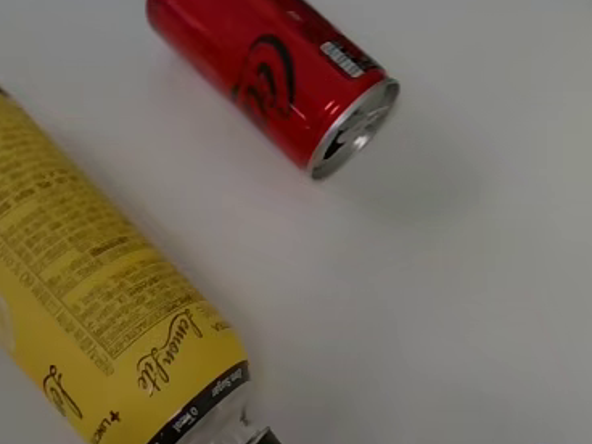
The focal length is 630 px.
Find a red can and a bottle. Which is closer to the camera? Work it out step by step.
Red can: pixel (314, 92), depth ≈ 23.5 cm
Bottle: pixel (113, 337), depth ≈ 19.6 cm
Compare the depths: 19.6 < 23.5
Answer: bottle
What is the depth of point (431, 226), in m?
0.28
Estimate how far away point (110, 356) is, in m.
0.20
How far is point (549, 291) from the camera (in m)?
0.27
